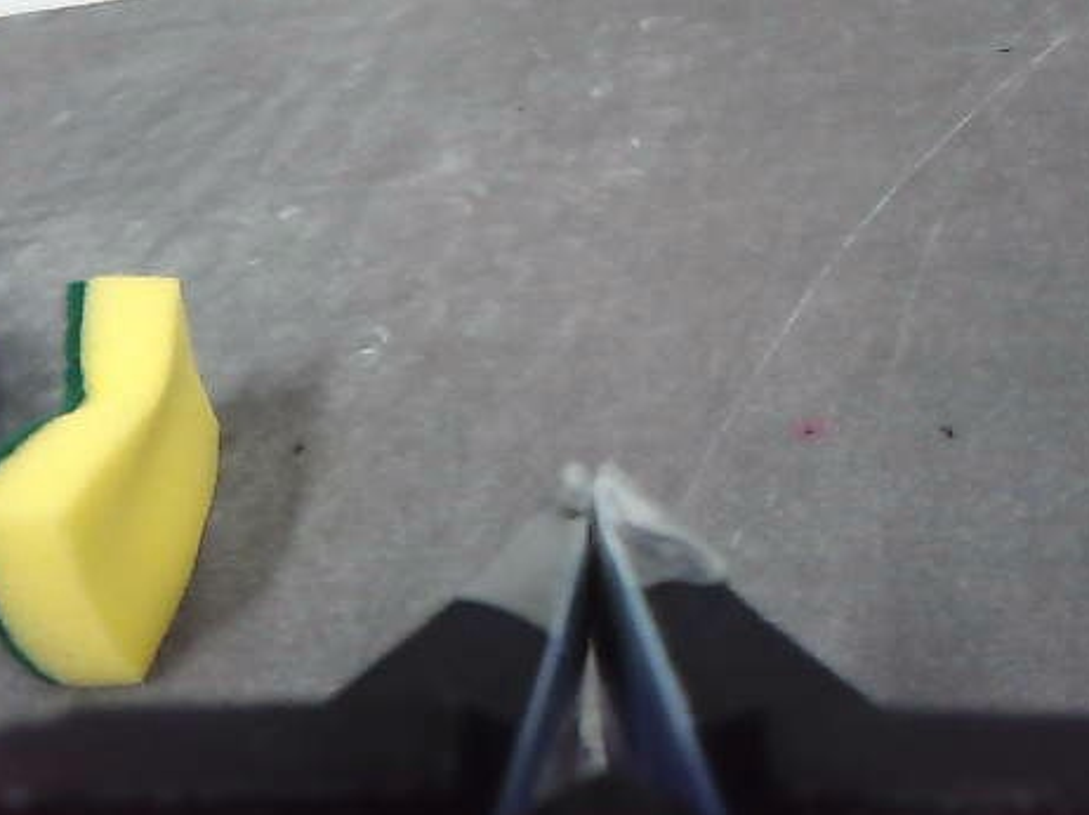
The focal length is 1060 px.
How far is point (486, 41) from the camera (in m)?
0.61
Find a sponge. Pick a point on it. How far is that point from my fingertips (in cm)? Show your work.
Where the fingertips would meet: pixel (592, 500), depth ≈ 13.4 cm
Sponge: pixel (74, 524), depth ≈ 24.2 cm
Ahead = object depth - fingertip depth = 24.2 - 13.4 = 10.8 cm
Right of the fingertips ≈ -11.7 cm
Down from the fingertips ≈ 2.6 cm
Total distance = √(ahead² + right² + down²) = √(10.8² + (-11.7)² + 2.6²) = 16.1 cm
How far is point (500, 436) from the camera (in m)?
0.32
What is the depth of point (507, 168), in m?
0.47
